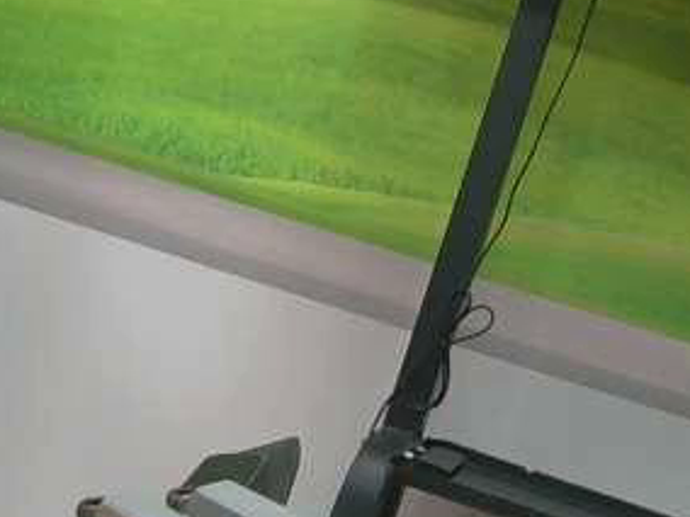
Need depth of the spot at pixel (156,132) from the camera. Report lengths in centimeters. 123.5 centimeters
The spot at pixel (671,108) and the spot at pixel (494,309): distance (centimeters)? 32.7 centimeters
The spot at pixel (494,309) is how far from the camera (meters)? 1.135 meters
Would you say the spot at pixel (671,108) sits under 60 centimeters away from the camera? No
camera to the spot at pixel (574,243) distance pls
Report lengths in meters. 1.122 meters
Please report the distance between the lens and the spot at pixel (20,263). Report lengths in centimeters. 125.4 centimeters
